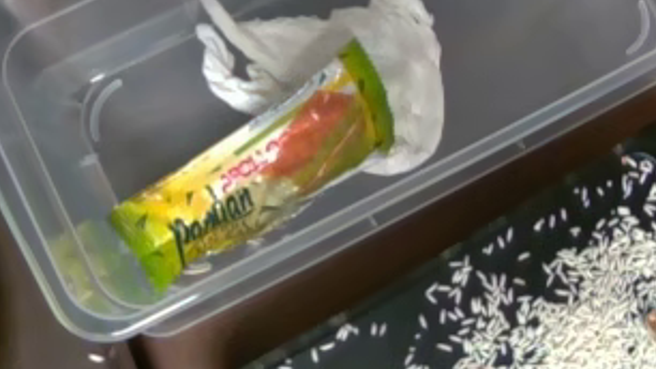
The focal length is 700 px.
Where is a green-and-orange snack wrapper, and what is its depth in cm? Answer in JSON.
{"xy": [249, 181], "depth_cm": 30.7}
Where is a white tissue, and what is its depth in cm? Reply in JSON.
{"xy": [288, 43], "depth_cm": 31.8}
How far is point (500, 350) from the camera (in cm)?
33.3
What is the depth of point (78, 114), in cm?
32.7
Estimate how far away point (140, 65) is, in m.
0.34
